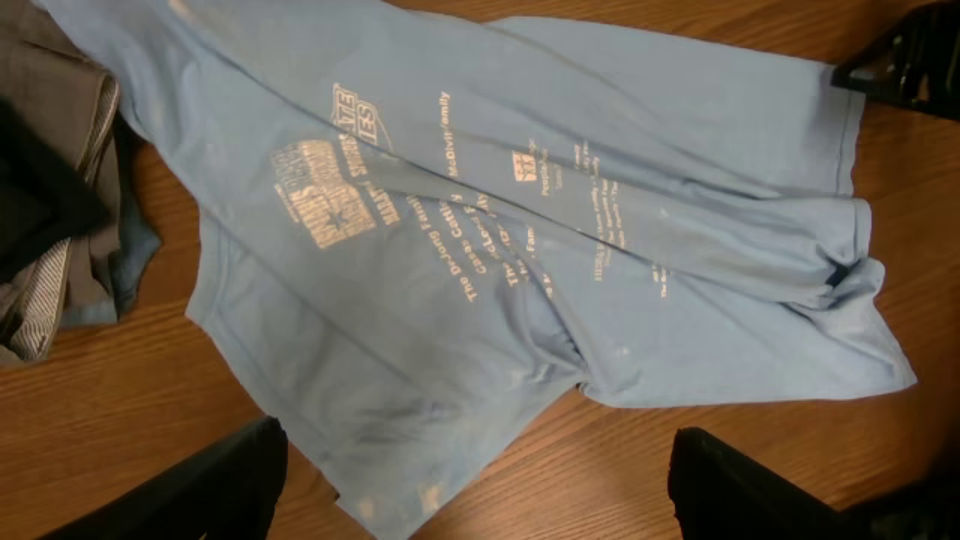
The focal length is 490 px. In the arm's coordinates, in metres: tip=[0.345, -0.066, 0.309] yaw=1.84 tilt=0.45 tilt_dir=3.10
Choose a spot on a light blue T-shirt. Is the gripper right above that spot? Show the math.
Light blue T-shirt: pixel (528, 207)
Spot straight below the gripper: (424, 299)
Error right in the image: about 0.088 m
Error up in the image: about 0.078 m
Image right, in the arm's axes = (cos(yaw), sin(yaw)) = (cos(1.84), sin(1.84)) = (-0.266, 0.964)
Image up, in the arm's axes = (-sin(yaw), cos(yaw)) = (-0.964, -0.266)
Move = error right * image right + error up * image up = 0.088 * (-0.266, 0.964) + 0.078 * (-0.964, -0.266) = (-0.099, 0.064) m
Target = tip + move = (0.345, -0.066) + (-0.099, 0.064) = (0.246, -0.002) m
Distance to move = sqrt((-0.099)^2 + 0.064^2) = 0.118 m
Lined up (within 0.02 m)? 0.118 >= 0.02, so no
